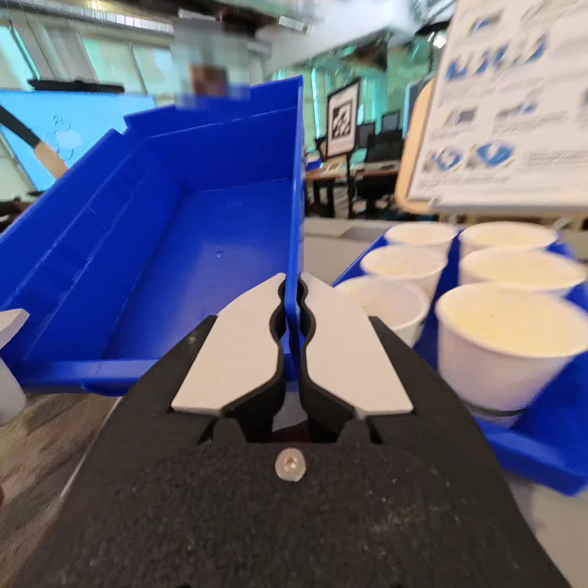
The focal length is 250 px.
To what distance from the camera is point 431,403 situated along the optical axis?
0.214ft

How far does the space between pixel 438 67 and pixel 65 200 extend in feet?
1.920

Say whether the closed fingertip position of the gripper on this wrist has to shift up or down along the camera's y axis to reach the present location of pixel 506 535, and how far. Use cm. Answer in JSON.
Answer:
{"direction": "down", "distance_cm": 5.2}

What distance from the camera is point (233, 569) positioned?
37 mm

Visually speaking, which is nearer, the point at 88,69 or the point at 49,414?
the point at 49,414

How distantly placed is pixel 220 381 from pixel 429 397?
0.058 meters

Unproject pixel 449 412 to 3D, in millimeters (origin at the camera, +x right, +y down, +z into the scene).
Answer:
(40, 30, 63)

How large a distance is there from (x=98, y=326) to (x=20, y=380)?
2.72 inches

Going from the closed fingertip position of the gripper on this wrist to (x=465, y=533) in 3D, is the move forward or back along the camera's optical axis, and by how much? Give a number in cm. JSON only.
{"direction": "back", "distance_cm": 10.2}

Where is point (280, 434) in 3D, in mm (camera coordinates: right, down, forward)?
(-13, 140, 247)

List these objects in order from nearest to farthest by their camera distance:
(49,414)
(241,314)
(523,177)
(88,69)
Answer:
(241,314) → (523,177) → (49,414) → (88,69)

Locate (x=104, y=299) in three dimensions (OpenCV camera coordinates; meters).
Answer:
(-0.176, 0.006, 0.230)

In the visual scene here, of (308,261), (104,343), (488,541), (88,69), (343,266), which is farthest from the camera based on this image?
(88,69)

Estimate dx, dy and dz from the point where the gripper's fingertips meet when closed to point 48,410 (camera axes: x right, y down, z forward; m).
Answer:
(-1.292, 0.624, 1.154)

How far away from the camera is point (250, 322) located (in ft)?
0.300

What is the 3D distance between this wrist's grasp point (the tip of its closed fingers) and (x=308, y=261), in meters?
0.470

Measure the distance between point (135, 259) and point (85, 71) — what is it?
17.554ft

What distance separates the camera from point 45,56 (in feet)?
10.622

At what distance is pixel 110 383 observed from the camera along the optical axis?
142mm

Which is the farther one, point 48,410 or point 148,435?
point 48,410

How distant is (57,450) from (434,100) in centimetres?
177.4

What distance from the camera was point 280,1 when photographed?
3.591 metres

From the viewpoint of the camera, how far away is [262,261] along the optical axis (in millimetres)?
248

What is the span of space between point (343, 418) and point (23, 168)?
4836 mm

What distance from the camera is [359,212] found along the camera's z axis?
11.364ft

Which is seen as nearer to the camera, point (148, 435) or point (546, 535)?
point (148, 435)

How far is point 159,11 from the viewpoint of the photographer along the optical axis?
3700mm
